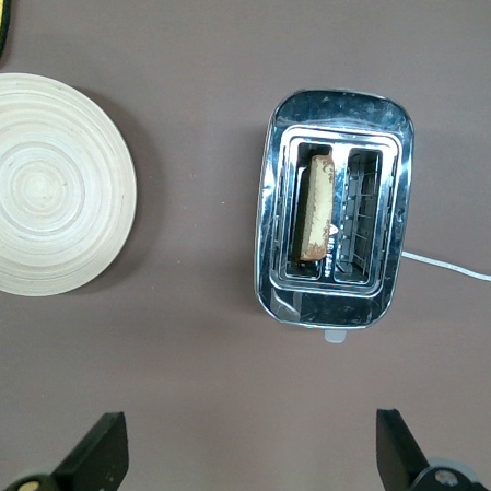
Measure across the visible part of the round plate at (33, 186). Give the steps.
Actual size ≈ 30.1 cm
Edges: (32, 76), (32, 295)
Apparent size = 295 - 76 = 219 px
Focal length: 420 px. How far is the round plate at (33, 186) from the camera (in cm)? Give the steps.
Depth = focal length * actual size / apparent size = 420 * 30.1 / 219 = 57.7 cm
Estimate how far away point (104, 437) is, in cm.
13.0
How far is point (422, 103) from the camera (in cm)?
59.2
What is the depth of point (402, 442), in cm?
12.3
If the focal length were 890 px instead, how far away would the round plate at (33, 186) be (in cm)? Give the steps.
Depth = focal length * actual size / apparent size = 890 * 30.1 / 219 = 122.3 cm
